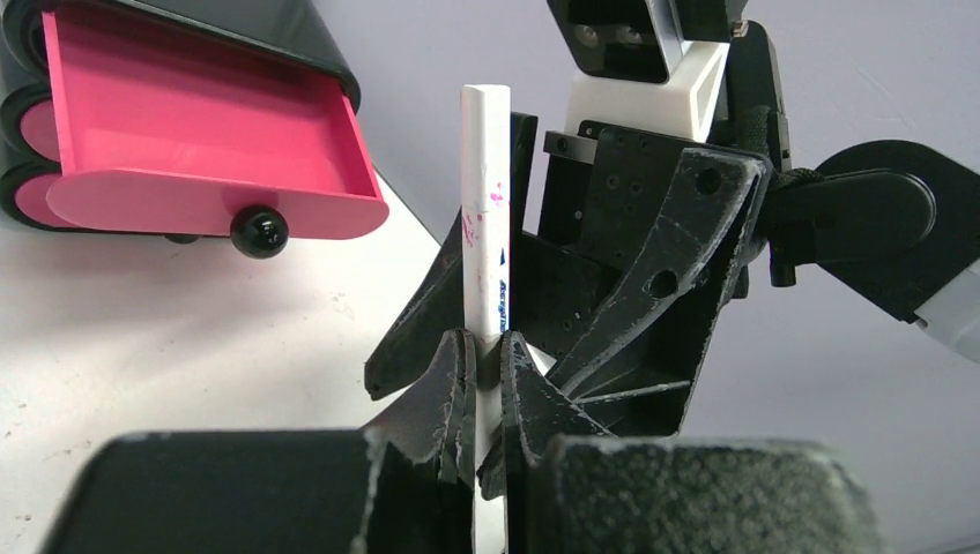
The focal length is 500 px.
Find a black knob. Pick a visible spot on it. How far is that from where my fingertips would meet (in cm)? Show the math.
Where the fingertips would meet: pixel (491, 343), depth ≈ 14.9 cm
Black knob: pixel (260, 230), depth ≈ 27.3 cm
Forward = object depth - fingertip depth = 27.3 - 14.9 = 12.4 cm
Right of the fingertips ≈ -12.7 cm
Down from the fingertips ≈ -4.6 cm
Distance = sqrt(forward^2 + right^2 + down^2) = sqrt(12.4^2 + (-12.7)^2 + (-4.6)^2) = 18.3 cm
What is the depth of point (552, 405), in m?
0.09
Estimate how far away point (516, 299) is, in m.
0.22
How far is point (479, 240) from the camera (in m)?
0.13
